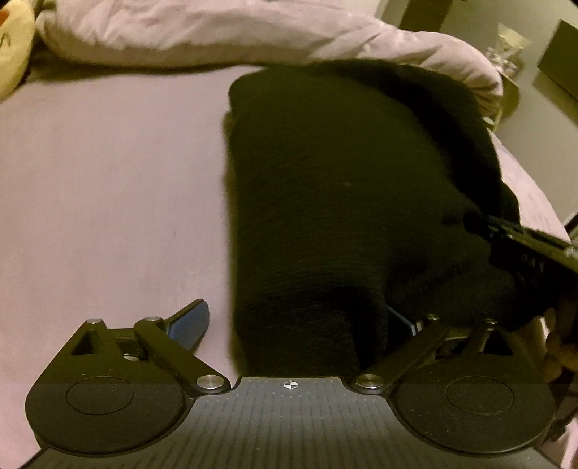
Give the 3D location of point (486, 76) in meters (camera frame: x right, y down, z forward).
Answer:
(0.505, -0.416, 0.456)

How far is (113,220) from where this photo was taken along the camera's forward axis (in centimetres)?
16.9

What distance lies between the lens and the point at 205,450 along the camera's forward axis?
0.04m

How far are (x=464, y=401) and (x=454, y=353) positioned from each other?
40mm

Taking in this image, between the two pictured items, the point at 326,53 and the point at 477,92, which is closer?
the point at 326,53

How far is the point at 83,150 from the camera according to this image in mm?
206

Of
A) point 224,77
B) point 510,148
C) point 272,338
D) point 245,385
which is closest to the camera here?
point 245,385

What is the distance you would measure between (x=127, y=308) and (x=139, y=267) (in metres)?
0.03

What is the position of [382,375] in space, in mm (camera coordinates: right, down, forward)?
(25, 38, 64)

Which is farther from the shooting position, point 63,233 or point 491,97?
point 491,97

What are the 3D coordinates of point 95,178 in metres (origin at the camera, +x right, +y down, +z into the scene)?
(-0.173, -0.053, 0.189)

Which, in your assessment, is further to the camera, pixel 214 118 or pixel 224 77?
pixel 224 77

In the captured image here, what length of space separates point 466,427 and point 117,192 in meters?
0.24

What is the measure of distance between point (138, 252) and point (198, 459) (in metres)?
0.15

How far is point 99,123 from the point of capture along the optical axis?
0.781ft

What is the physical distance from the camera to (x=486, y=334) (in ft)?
0.24

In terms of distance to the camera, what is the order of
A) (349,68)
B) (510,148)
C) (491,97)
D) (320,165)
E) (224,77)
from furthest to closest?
(510,148)
(491,97)
(224,77)
(349,68)
(320,165)

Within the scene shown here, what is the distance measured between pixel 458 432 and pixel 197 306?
4.59 inches

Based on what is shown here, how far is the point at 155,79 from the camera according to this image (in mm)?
330

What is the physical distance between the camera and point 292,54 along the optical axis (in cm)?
39.6

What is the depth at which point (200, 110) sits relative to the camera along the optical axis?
0.28m

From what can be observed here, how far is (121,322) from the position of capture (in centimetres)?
12.9

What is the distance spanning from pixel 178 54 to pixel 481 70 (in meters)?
0.69
